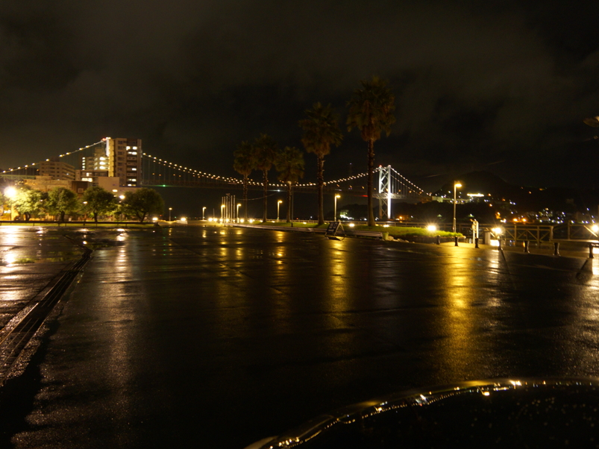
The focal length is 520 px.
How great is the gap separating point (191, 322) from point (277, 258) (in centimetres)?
1295

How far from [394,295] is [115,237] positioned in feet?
107

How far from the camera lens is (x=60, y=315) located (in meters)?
8.67

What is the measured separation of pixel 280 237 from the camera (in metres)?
41.8

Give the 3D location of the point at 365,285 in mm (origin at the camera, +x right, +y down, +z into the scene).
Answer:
(1613, 1493, 12777)

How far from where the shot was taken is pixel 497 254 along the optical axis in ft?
79.9

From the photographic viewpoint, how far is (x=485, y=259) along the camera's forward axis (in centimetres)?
2161

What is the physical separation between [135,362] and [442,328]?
14.6 feet

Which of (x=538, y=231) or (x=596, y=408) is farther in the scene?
(x=538, y=231)

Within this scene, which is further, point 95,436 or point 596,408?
point 95,436

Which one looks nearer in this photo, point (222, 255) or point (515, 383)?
point (515, 383)

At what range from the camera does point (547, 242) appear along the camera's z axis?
35.4 m

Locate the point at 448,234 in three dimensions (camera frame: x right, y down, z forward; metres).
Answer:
(10.58, 0.71, 36.86)

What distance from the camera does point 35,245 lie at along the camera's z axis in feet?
94.6

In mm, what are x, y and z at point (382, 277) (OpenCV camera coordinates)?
(2303, 1483, 14462)

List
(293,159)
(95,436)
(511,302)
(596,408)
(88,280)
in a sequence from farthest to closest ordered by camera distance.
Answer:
(293,159)
(88,280)
(511,302)
(95,436)
(596,408)

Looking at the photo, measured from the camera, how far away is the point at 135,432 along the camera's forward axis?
152 inches

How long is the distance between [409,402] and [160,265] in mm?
15736

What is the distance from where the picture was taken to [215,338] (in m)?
7.07

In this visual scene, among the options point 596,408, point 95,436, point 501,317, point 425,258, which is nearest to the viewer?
point 596,408

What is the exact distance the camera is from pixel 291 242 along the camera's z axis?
34305 millimetres

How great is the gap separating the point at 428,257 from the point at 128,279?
1299 centimetres

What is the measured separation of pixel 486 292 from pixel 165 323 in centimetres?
726
